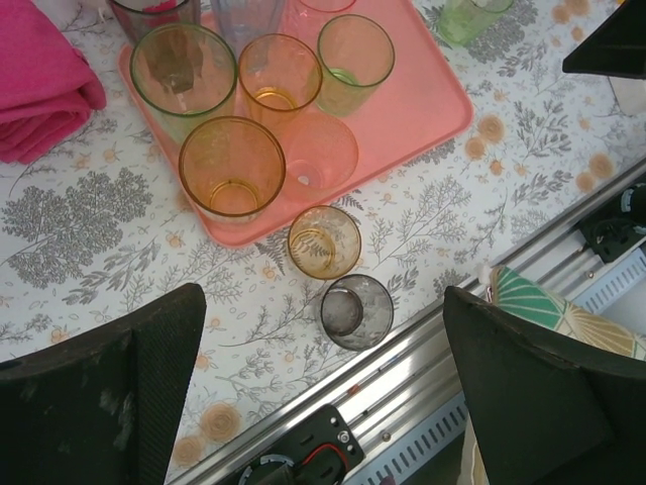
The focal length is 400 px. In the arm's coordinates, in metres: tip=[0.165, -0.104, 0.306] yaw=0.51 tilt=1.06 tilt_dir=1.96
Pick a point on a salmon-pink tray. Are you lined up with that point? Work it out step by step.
Salmon-pink tray: at (420, 108)
Spot straight below the gripper: (270, 307)
Error right in the picture ≈ 0.189 m
Error up in the picture ≈ 0.258 m
Picture right, in the arm's axes = (cos(yaw), sin(yaw)) = (cos(0.51), sin(0.51)) = (0.873, 0.488)
Picture up, in the arm's axes = (-sin(yaw), cos(yaw)) = (-0.488, 0.873)
Move = error right × picture right + error up × picture up = 0.189 × (0.873, 0.488) + 0.258 × (-0.488, 0.873) = (0.039, 0.317) m
New position = tip + move = (0.165, -0.104) + (0.039, 0.317) = (0.204, 0.213) m
Length of the move = √(0.039² + 0.317²) = 0.319 m
Lined up (within 0.02 m)? 0.319 ≥ 0.02, so no
